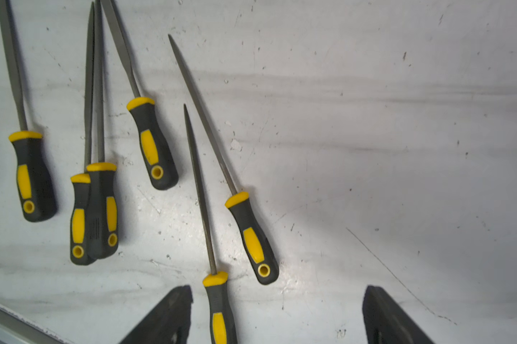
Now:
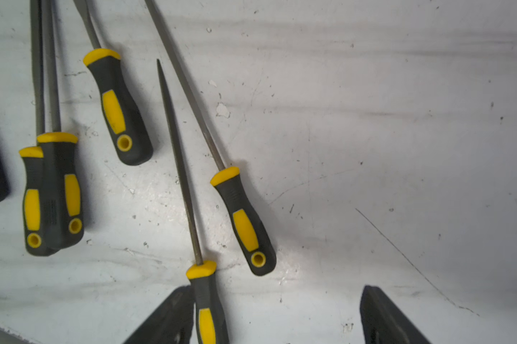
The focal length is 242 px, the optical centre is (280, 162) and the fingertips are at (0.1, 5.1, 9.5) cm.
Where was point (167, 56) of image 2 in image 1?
[192, 101]
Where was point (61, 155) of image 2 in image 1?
[104, 181]
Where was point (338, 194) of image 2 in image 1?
[332, 215]
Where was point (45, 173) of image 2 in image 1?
[91, 195]
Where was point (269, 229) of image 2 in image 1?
[273, 244]
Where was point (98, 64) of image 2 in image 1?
[138, 109]
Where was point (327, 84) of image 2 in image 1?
[322, 124]
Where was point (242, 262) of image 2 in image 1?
[249, 273]
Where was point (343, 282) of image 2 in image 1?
[337, 292]
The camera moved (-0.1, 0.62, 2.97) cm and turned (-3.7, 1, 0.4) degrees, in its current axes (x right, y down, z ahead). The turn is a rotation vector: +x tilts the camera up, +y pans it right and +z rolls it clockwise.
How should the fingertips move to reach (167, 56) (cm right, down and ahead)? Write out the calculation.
In image 1: (192, 101)
Lens distortion: small
Without the rotation = (192, 101) rotated by (3.7, -1, -0.4) degrees = (185, 84)
Disparity in y = 84 - 56 = 28 px
Pixels from centre = 84 - 162 = -78 px
Depth = (focal length * move down - pixels from centre * move ahead) / disparity = (242 * 0.62 - (-78) * 2.97) / 28 = (150.04 - (-231.66)) / 28 = 381.7 / 28 = 13.6 cm
Right of the camera ≈ -6.3 cm
Down from the camera ≈ -5.6 cm
Offset = (right, down, depth) - fingertips = (-6.3, -5.6, 13.6) - (0.1, 5.1, 9.5) = (-6.4, -10.7, 4.1) cm
Between the fingers? no
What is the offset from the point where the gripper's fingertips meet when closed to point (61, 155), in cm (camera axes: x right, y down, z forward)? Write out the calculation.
In image 1: (104, 181)
Lens distortion: small
Without the rotation = (104, 181) rotated by (3.7, -1, -0.4) degrees = (98, 167)
Disparity in x = 98 - 61 = 37 px
Pixels from centre = 98 - 280 = -182 px
Depth = (focal length * move right - pixels from centre * move ahead) / disparity = (242 * (-0.1) - (-182) * 2.97) / 37 = (-24.2 - (-540.54)) / 37 = 516.34 / 37 = 14.0 cm
Right of the camera = (x - centre x) * depth / focal length = (61 - 280) * 14.0 / 242 = -12.7 cm
Down from the camera = (y - centre y) * depth / focal length = (155 - 162) * 14.0 / 242 = -0.4 cm
Offset = (right, down, depth) - fingertips = (-12.7, -0.4, 14.0) - (0.1, 5.1, 9.5) = (-12.8, -5.5, 4.5) cm
Between the fingers? no
